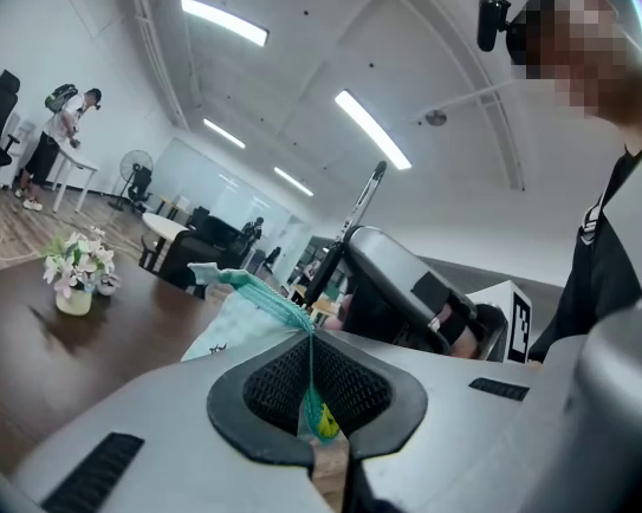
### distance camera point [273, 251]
It's roughly 5.56 metres from the lens.

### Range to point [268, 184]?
It's about 5.22 metres away.

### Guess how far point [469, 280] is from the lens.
I'd estimate 2.30 metres.

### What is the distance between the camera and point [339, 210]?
5.51 metres, roughly.

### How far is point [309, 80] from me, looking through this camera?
Depth: 2.19 metres.

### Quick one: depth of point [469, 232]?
2.20 metres.

